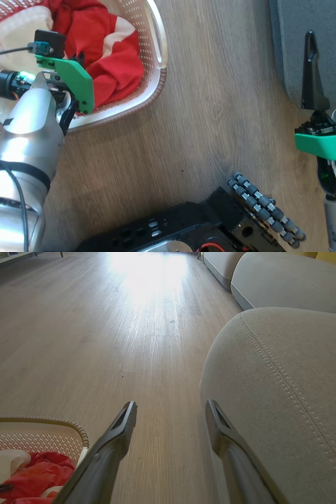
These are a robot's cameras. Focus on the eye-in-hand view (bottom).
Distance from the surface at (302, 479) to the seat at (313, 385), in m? 0.10
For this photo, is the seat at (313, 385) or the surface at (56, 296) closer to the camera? seat at (313, 385)
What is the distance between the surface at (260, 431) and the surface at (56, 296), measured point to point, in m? 1.47
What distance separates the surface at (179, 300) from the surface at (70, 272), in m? 1.15
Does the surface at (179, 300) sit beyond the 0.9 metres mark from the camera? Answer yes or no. yes
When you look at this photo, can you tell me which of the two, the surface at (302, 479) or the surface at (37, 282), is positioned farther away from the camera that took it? surface at (37, 282)
